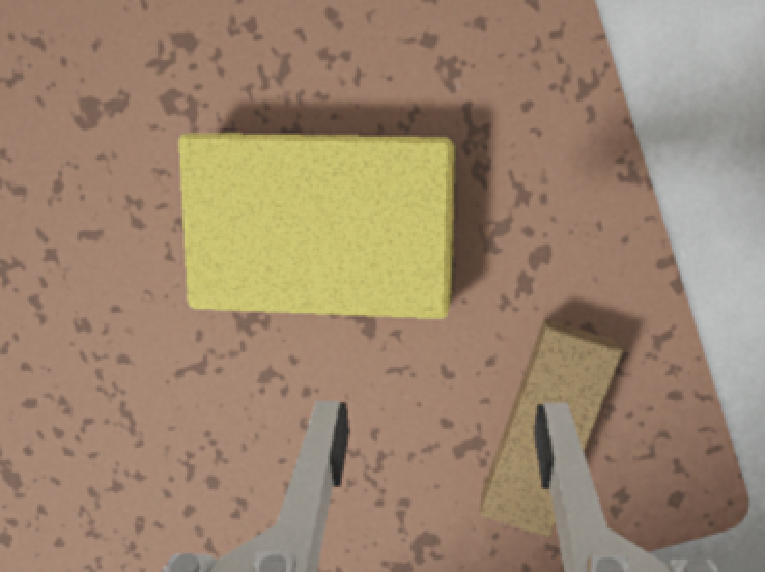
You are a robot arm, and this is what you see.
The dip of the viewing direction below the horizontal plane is 77 deg.
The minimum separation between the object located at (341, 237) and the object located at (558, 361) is 3.7 cm.
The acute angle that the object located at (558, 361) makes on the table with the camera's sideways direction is 74 deg.
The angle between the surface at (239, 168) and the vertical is 90 deg.
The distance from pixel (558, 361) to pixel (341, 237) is 9.3 cm.
